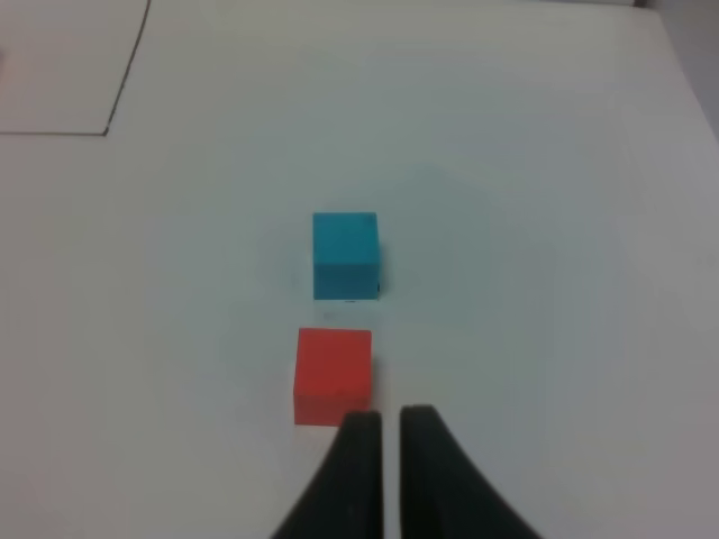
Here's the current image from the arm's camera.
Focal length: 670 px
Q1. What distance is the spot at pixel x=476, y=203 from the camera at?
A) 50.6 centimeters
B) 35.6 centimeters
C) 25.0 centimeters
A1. A

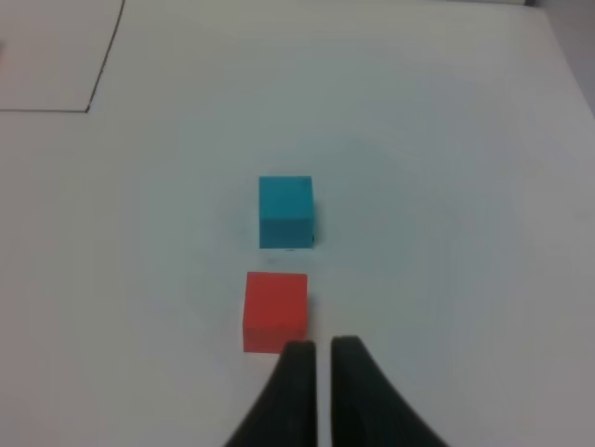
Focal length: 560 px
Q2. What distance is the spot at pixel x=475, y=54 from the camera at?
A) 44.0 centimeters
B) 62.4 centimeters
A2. B

